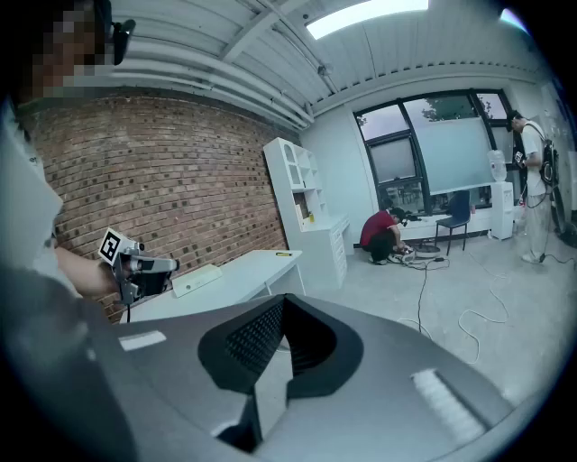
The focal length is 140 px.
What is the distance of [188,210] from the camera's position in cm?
93.1

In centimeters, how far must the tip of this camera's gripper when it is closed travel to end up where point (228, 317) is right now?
4.7

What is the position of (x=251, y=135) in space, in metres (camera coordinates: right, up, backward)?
(-0.467, 1.189, -1.510)

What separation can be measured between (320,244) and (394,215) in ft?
3.649

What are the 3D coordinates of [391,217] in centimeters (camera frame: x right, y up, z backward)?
(134.3, 14.2, -152.0)

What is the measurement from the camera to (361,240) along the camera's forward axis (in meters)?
1.773

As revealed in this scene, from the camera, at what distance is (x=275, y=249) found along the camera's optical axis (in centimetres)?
166.5

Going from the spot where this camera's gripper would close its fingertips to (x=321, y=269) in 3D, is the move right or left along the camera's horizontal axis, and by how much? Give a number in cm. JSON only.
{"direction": "right", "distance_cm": 40.2}

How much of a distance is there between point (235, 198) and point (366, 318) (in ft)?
4.571

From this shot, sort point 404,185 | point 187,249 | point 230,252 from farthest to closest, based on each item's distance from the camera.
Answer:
point 404,185, point 230,252, point 187,249

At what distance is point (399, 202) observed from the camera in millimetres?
2150

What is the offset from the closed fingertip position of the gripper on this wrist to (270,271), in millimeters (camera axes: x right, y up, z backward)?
(-99, -201, -685)

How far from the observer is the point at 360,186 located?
7.107 ft

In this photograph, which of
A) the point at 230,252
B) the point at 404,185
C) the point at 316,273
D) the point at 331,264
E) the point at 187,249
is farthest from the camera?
the point at 404,185

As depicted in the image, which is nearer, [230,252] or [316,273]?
[230,252]

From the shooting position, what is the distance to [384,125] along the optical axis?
182.2cm

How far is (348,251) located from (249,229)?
5.858 feet

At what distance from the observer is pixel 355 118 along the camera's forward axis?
6.433 ft

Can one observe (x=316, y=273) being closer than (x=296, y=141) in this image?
Yes

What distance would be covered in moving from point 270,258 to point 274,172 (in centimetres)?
107.7

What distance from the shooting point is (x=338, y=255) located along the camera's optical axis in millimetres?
1523

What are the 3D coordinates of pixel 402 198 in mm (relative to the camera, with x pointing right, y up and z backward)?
(2159, 565, -2103)

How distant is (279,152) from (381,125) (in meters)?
2.110

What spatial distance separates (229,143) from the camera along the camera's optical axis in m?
1.250

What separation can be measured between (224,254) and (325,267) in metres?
1.109

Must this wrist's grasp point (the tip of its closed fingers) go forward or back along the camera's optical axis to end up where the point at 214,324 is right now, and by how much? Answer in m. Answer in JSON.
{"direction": "back", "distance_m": 0.048}
